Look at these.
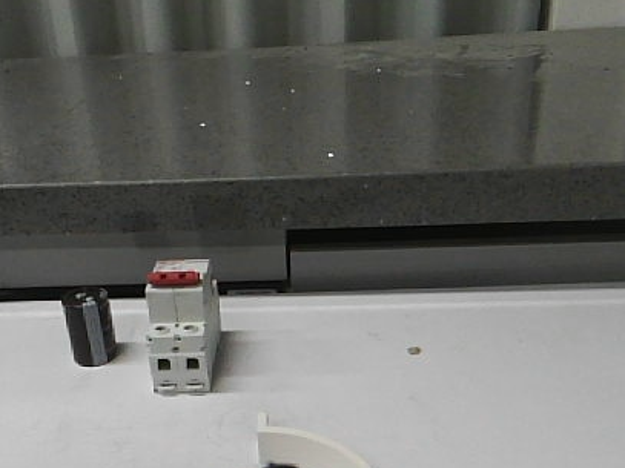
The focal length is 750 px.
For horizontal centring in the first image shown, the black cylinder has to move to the right.
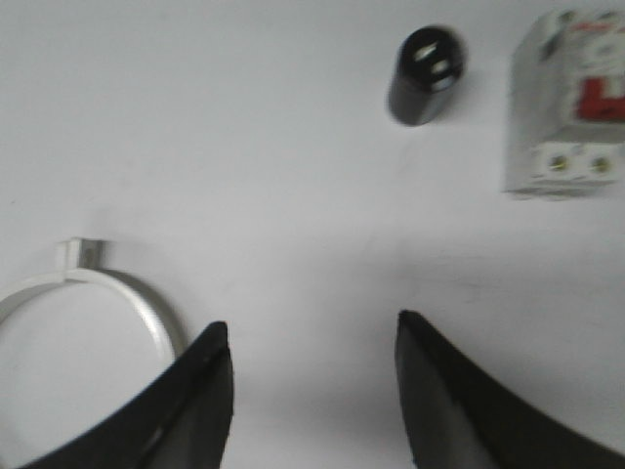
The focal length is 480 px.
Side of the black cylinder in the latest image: right.
